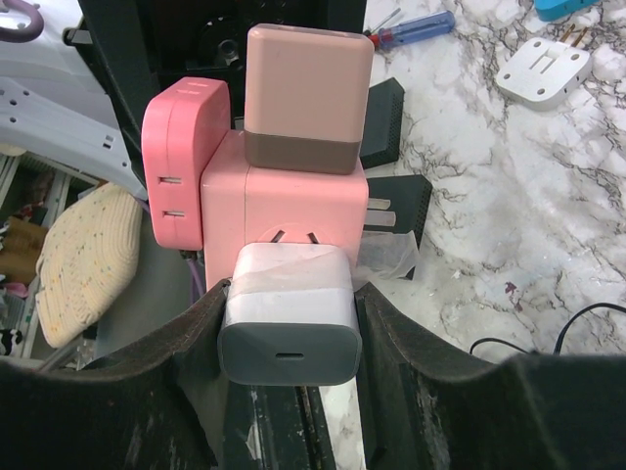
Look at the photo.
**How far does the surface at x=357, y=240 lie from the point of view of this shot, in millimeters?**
~140 mm.

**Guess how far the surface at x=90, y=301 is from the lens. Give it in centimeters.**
~75.1 cm.

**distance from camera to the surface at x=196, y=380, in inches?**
~3.4 in.

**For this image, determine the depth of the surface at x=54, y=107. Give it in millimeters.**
~413 mm.

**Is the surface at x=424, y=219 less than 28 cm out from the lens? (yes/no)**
No.

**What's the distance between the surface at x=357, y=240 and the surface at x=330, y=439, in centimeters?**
~29.4 cm.

